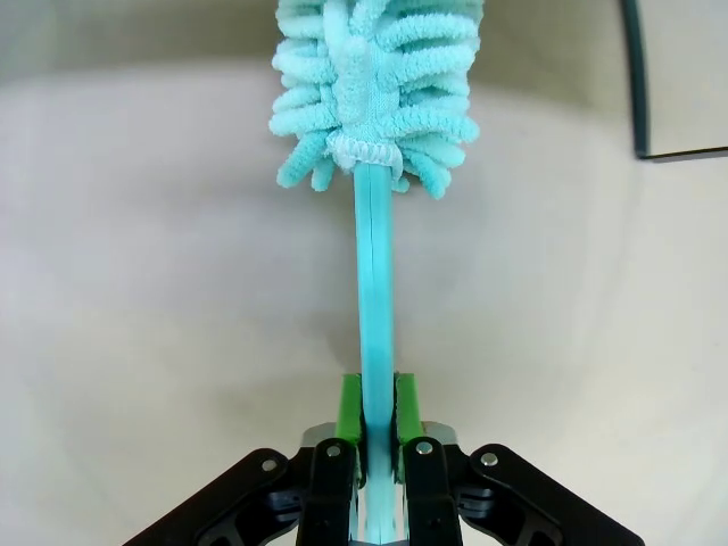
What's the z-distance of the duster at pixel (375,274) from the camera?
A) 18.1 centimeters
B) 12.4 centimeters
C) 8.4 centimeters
B
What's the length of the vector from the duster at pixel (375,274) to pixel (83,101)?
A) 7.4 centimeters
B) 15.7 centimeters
B
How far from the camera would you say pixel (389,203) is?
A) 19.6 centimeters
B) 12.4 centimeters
B
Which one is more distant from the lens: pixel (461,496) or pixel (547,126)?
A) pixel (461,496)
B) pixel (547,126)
B
